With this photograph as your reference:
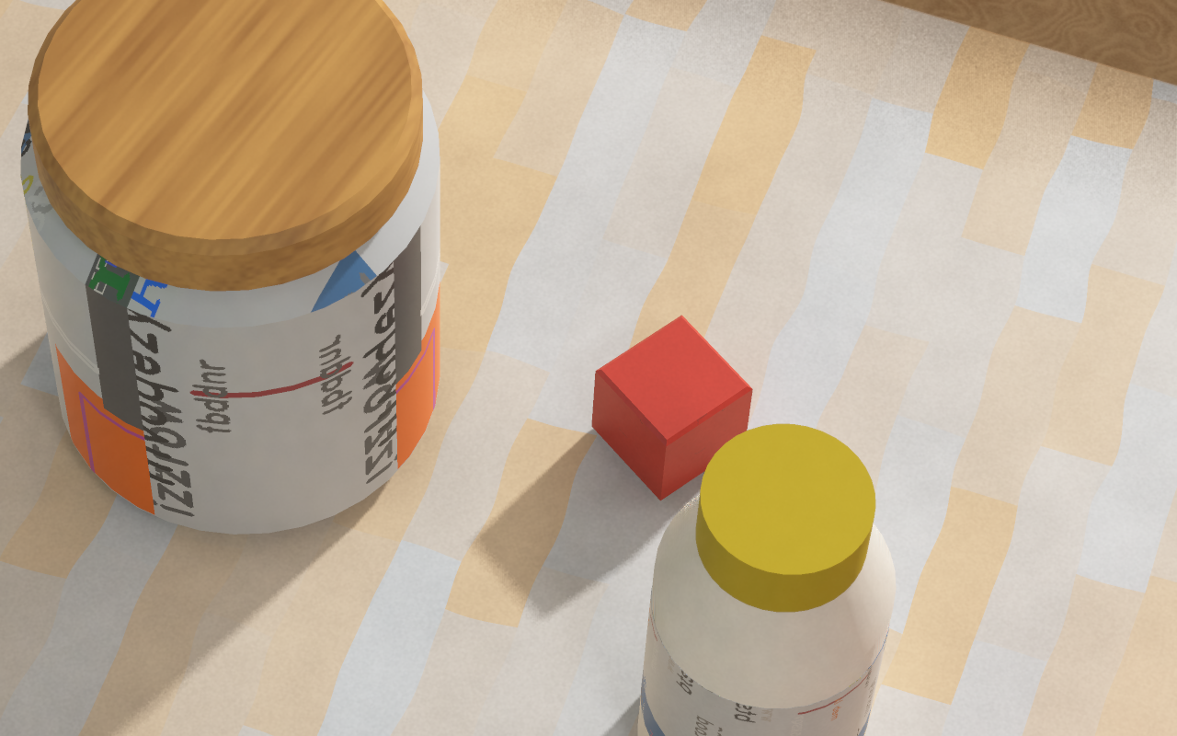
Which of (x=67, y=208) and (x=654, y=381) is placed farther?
(x=654, y=381)

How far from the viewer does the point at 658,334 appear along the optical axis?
0.685 meters

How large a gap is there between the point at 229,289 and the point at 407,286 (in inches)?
1.58

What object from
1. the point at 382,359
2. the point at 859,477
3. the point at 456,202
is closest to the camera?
the point at 859,477

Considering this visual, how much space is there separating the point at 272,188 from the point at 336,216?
0.012m

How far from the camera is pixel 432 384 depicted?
2.243 feet

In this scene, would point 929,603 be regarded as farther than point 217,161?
Yes

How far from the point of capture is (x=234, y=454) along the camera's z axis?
650mm

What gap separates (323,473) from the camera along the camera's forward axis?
26.13 inches

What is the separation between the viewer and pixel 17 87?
29.16 inches

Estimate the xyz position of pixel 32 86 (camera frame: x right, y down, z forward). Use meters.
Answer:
(-0.100, -0.050, 0.619)

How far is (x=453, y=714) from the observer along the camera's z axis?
2.173 feet

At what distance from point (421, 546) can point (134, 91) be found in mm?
117

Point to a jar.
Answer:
(236, 251)

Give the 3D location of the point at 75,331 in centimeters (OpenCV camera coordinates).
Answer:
(-9.5, -0.7, 63.8)

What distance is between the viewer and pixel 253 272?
1.991 feet

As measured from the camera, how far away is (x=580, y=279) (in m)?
0.719

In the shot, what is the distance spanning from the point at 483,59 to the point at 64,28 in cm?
14.4
